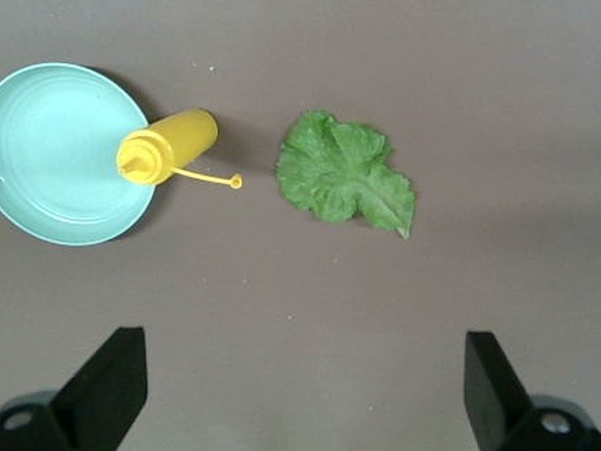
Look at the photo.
Distance from the fingertips to the green lettuce leaf: forty-one centimetres.
Pointing the TCP at the yellow squeeze bottle means moving it in the image up.
Measured along the approach axis, the fingertips are short of the yellow squeeze bottle by twenty-eight centimetres.
To bring the tool in line with the yellow squeeze bottle, nudge it left.
